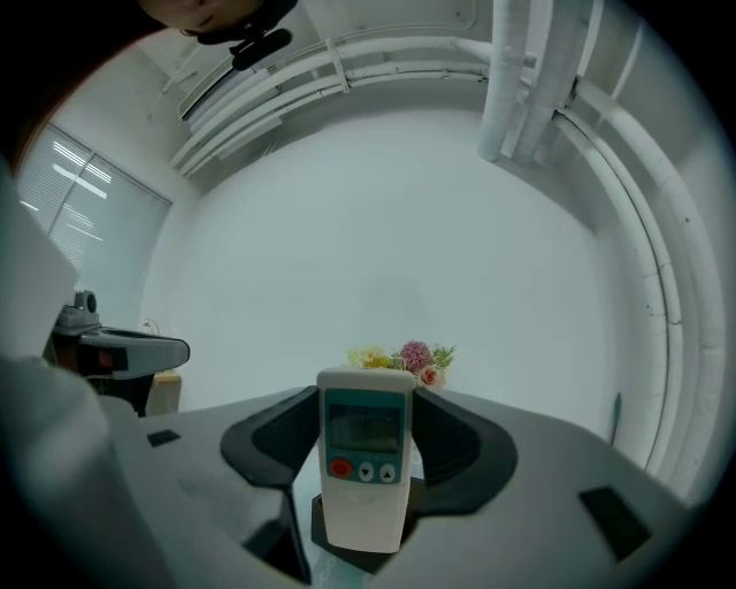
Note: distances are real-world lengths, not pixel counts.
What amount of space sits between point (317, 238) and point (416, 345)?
64.8 centimetres

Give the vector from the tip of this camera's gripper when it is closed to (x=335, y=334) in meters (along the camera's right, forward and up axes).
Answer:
(-0.113, 0.527, -0.075)

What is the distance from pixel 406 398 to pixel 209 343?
1.23 meters

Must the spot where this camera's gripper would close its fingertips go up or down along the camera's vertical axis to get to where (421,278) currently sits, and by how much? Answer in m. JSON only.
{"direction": "up", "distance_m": 0.127}

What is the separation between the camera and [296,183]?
0.91m

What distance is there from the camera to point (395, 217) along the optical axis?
68.3cm

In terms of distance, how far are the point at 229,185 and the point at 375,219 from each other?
161.4cm

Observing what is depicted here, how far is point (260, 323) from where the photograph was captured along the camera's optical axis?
0.74 meters

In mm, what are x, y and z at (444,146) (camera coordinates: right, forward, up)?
(420, 721, 836)

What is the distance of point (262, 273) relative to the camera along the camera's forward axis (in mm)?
799

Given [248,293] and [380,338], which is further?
[248,293]

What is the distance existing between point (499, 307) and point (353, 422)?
62.4 cm

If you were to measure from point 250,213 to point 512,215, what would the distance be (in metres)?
1.47

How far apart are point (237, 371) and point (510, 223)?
1.41 m

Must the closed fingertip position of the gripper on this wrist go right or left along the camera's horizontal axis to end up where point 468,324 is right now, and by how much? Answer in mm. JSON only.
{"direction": "right", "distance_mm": 343}

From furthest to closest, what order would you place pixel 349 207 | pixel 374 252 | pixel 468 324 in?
pixel 349 207
pixel 374 252
pixel 468 324

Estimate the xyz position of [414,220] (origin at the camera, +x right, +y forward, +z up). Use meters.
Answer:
(0.192, 0.659, 0.324)

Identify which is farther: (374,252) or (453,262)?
(374,252)

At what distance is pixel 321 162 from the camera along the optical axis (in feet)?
2.96

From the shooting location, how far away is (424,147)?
0.74 metres

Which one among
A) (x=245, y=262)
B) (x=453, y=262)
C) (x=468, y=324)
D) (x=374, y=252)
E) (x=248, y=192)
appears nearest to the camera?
(x=468, y=324)

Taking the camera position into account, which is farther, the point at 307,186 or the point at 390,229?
the point at 307,186

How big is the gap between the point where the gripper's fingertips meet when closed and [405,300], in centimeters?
51.4

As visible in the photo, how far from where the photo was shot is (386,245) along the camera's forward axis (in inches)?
26.10

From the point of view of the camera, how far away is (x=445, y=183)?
66.5cm

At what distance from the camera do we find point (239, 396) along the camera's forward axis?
686 millimetres

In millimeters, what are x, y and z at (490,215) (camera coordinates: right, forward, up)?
(504, 585, 345)
